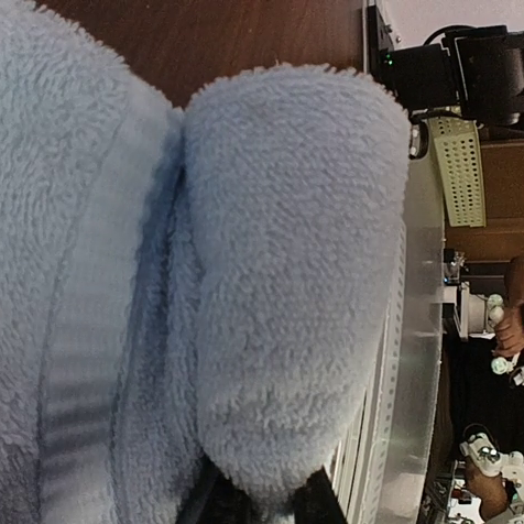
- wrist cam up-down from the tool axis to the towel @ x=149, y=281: 51 mm up
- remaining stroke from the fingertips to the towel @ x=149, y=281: 11 mm
